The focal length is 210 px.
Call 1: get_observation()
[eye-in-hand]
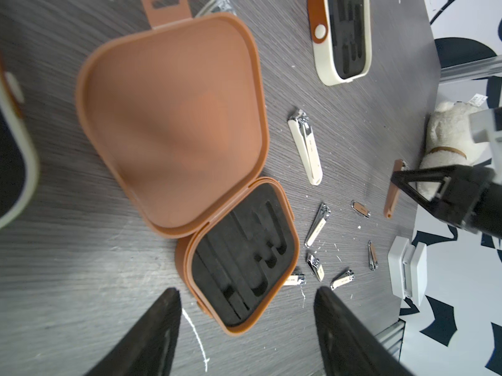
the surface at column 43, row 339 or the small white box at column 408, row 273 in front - the surface at column 43, row 339
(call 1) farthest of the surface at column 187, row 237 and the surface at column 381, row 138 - the surface at column 381, row 138
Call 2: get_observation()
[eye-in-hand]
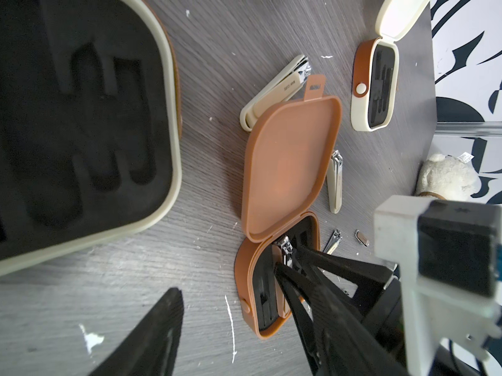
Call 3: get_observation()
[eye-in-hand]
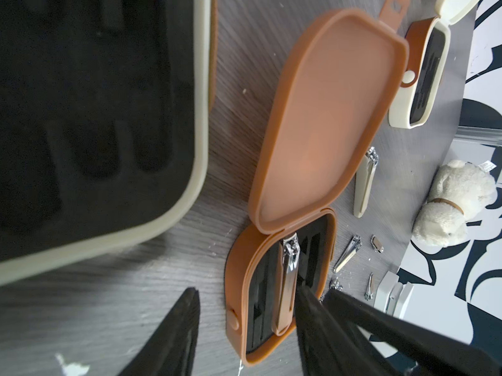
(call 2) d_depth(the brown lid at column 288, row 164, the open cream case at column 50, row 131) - 8.3cm
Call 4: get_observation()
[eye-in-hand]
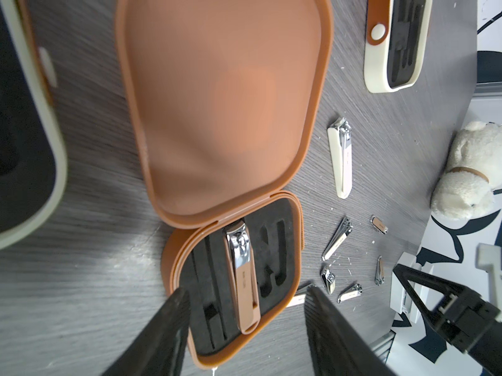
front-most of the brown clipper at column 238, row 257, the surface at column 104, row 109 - the surface at column 104, row 109
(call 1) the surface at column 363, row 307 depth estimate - 42.2cm
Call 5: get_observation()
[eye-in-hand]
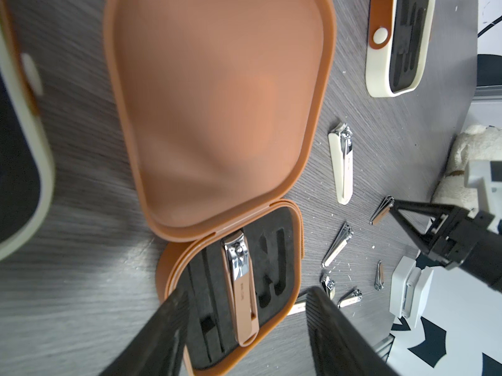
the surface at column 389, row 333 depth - 65.5cm
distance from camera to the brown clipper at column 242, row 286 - 13.8cm
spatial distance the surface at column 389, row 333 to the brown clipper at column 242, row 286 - 74.8cm
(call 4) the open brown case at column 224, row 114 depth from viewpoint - 9.5cm
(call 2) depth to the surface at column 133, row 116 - 10.5cm
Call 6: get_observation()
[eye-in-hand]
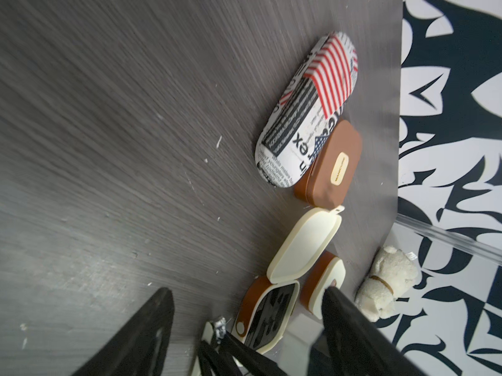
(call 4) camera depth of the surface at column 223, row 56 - 8.4cm
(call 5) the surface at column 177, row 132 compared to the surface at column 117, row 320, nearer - the surface at column 177, row 132
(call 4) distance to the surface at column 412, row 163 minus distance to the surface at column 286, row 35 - 30.1cm
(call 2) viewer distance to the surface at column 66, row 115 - 8.7cm
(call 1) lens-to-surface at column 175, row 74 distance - 11.1cm
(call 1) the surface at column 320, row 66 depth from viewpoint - 23.6cm
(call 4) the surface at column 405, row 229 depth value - 48.1cm
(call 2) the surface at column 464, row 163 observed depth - 61.4cm
